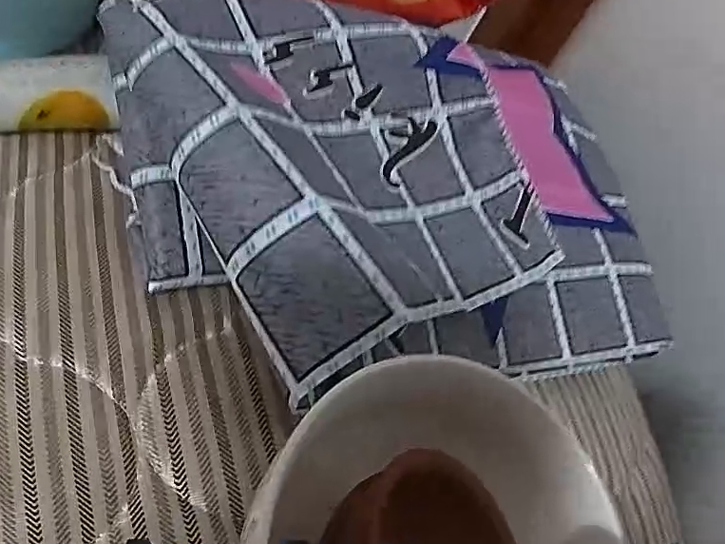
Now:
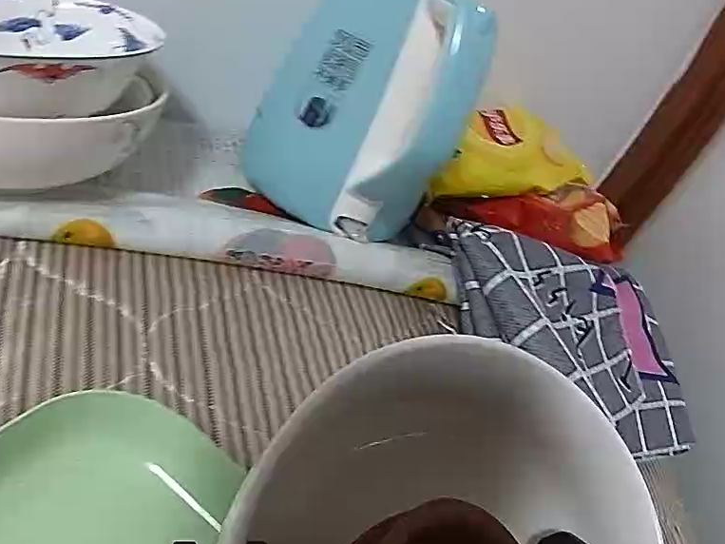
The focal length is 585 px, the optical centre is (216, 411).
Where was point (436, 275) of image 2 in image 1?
[71, 86]
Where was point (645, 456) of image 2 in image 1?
[572, 366]
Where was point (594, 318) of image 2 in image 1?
[435, 116]
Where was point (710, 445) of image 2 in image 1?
[705, 340]
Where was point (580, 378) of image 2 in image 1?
[311, 215]
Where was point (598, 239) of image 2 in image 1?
out of view
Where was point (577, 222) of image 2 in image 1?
out of view
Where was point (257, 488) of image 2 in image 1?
moved
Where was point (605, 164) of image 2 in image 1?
out of view
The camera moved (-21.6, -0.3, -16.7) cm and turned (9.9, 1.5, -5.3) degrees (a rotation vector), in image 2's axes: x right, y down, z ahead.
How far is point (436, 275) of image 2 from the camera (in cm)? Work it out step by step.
Same point in image 1: (71, 86)
Lens distortion: too large to triangulate
Depth by eye ≈ 40.0 cm
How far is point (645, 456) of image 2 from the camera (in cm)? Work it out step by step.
Same point in image 1: (572, 366)
Lens distortion: too large to triangulate
Depth by eye ≈ 41.8 cm
